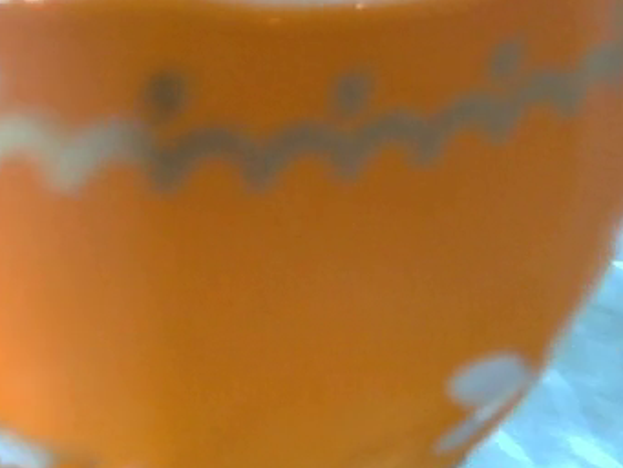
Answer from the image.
Input: Find the depth of point (143, 348). Give it in mm.
Output: 37
Input: Point (73, 373) — depth? Give it in mm.
Output: 37
Input: What depth would a depth sensor at the camera report for point (134, 408)? Give it in mm.
Output: 38
